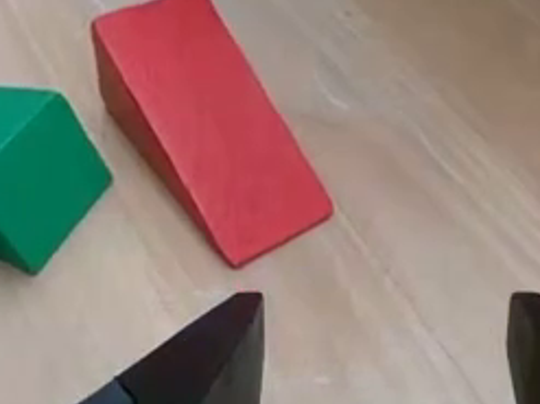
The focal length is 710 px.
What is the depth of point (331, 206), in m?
0.17
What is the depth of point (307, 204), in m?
0.16
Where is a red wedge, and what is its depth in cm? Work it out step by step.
Position in the image: (210, 123)
Edges: (130, 7), (277, 248)
Apparent size = √((277 − 130)² + (248 − 7)²) = 282 px
Actual size ≈ 6.5 cm
Depth = focal length × actual size / apparent size = 710 × 6.5 / 282 = 16.4 cm
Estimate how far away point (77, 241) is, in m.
0.15
